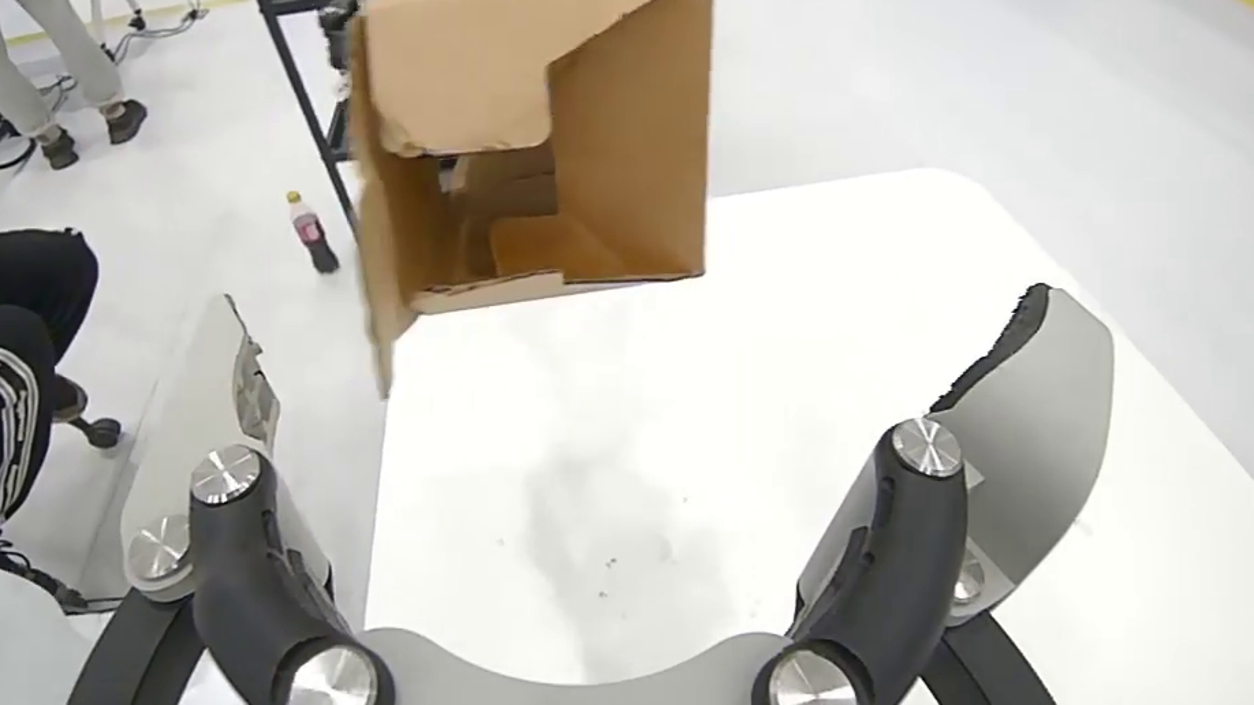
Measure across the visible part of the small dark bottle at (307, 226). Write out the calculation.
True size ≈ 24.4 cm
Edges: (289, 190), (331, 273)
Size in pixels = √((331 - 289)² + (273 - 190)²) = 93 px
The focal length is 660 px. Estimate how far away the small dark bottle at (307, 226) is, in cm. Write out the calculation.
Distance = focal length × true size / size in pixels = 660 × 24.4 / 93 = 173.2 cm
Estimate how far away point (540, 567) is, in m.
0.43
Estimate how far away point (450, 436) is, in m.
0.51
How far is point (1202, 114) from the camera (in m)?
1.79
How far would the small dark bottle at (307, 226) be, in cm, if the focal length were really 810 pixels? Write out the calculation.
Distance = focal length × true size / size in pixels = 810 × 24.4 / 93 = 212.5 cm
